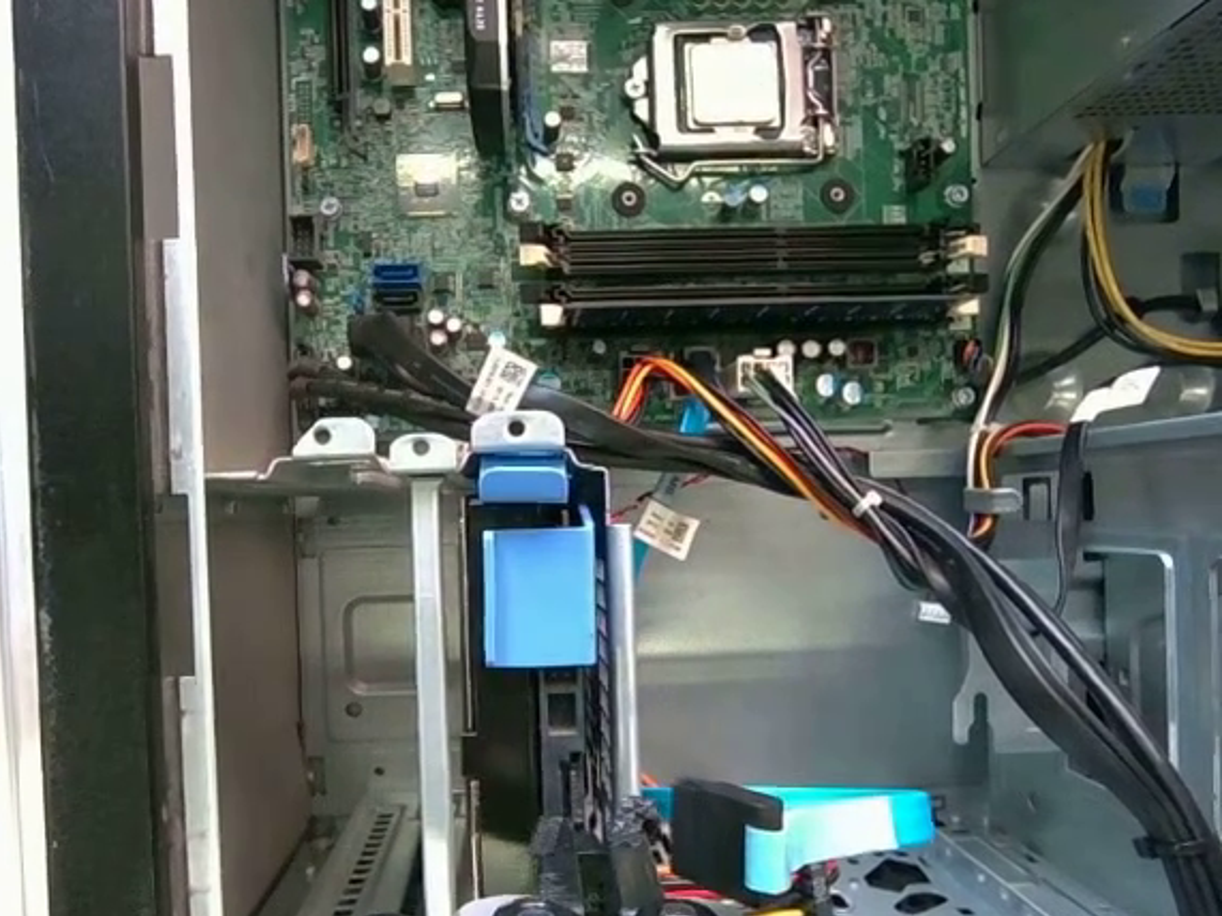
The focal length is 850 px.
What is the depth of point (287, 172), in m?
0.29
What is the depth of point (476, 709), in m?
0.16
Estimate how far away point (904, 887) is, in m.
0.27
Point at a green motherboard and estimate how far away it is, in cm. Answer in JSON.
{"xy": [392, 187], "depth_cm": 29.6}
